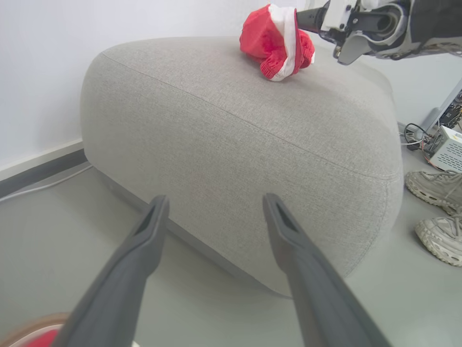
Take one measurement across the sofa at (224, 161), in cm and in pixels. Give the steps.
Real size ≈ 53.2 cm
Edge pixels: (82, 142), (403, 186)
Size in the image = √((403 − 82)² + (186 − 142)²) = 324 px
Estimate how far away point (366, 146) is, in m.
0.287
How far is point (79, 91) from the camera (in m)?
0.552
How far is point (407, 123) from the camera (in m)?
1.251
